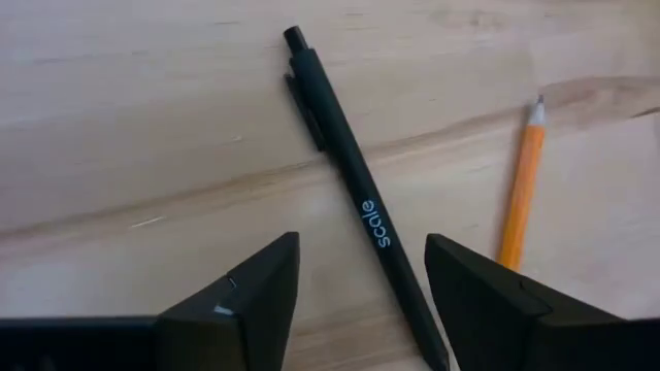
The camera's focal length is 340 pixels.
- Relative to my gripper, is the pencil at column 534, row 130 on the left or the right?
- Right.
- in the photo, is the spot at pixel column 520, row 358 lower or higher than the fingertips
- Lower.
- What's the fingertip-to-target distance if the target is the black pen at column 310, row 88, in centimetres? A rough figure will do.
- Approximately 6 cm.
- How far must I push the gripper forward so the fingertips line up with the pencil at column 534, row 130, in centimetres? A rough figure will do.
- Approximately 5 cm.
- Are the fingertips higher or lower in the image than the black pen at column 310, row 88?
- Lower.
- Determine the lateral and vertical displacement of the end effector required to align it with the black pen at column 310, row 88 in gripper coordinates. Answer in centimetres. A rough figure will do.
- Left 2 cm and up 5 cm.
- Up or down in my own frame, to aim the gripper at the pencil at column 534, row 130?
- Up.
